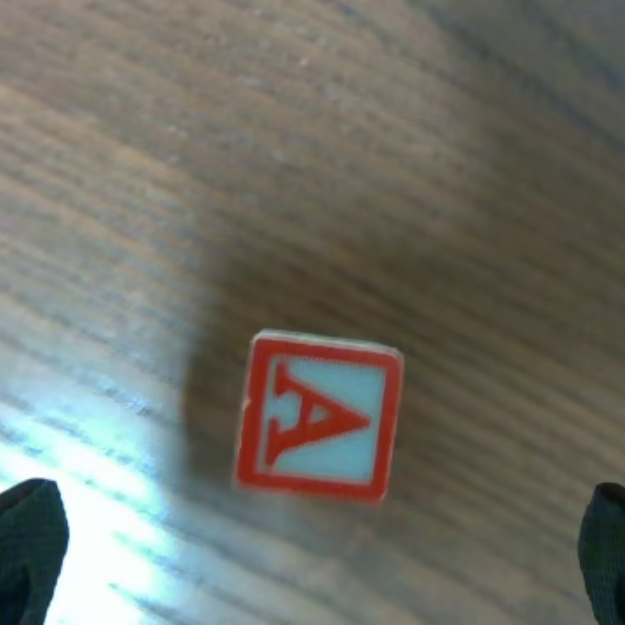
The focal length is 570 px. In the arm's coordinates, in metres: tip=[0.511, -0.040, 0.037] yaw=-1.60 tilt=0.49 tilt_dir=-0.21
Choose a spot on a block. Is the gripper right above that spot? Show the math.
Block: at (323, 382)
Spot straight below the gripper: (307, 492)
Offset right in the picture ≈ 0.003 m
Offset up in the picture ≈ 0.021 m
Picture right, in the arm's axes = (cos(yaw), sin(yaw)) = (cos(-1.60), sin(-1.60)) = (-0.029, -1.000)
Picture up, in the arm's axes = (-sin(yaw), cos(yaw)) = (1.000, -0.029)
Move = offset right × picture right + offset up × picture up = 0.003 × (-0.029, -1.000) + 0.021 × (1.000, -0.029) = (0.021, -0.004) m
New position = tip + move = (0.511, -0.040) + (0.021, -0.004) = (0.532, -0.044) m
Distance to move = √(0.021² + (-0.004)²) = 0.021 m
Lined up (within 0.02 m)? 0.021 ≥ 0.02, so no
